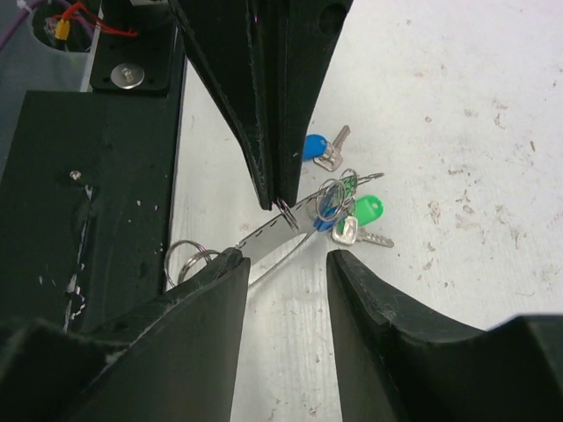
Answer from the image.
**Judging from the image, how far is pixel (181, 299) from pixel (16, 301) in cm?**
25.1 cm

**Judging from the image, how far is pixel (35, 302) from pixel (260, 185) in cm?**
22.7 cm

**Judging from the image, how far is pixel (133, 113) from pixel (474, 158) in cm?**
32.3 cm

